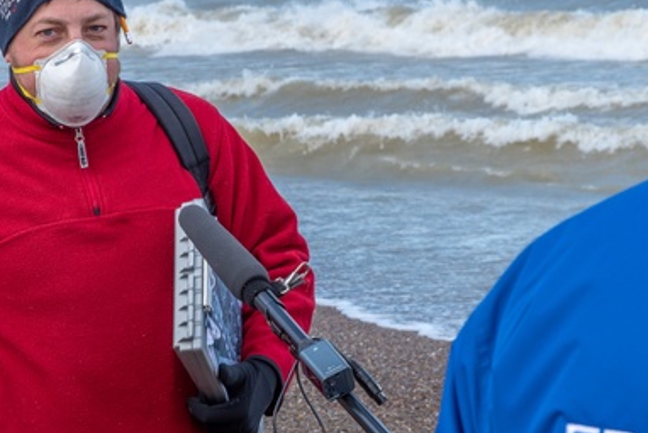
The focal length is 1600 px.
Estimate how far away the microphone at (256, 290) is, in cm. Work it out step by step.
Edges: (180, 206), (350, 395)
True size parallel to the image plane ≈ 40.5 cm
Size in pixels = √((350 − 180)² + (395 − 206)²) = 254 px
Depth = focal length × true size ÷ size in pixels = 1600 × 40.5 ÷ 254 = 255.1 cm
